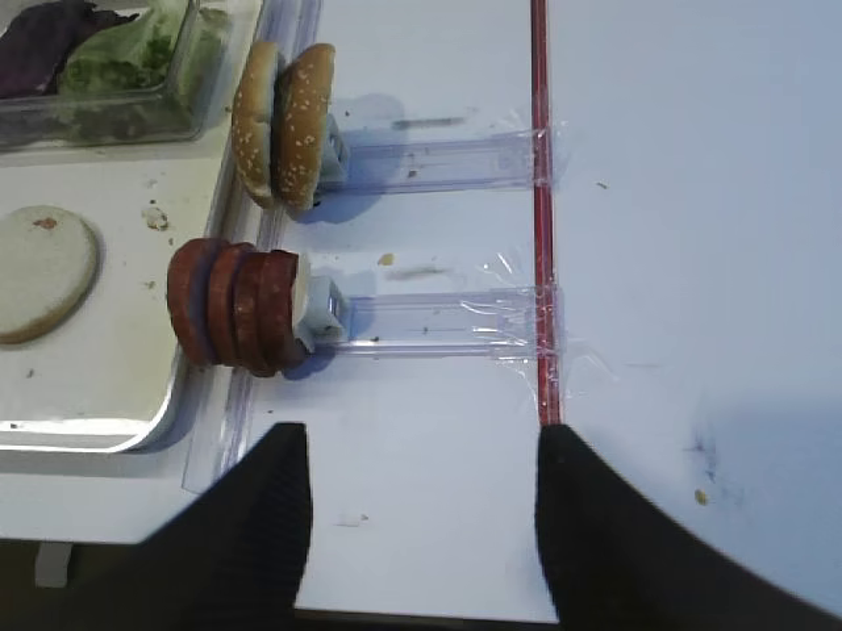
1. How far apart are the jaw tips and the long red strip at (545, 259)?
Around 255 mm, I'd say.
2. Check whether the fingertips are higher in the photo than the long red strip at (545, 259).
No.
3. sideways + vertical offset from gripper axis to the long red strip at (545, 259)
Go 69 mm to the right and 39 mm down.
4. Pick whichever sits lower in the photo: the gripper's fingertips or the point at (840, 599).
In the photo, the point at (840, 599) appears lower than the gripper's fingertips.
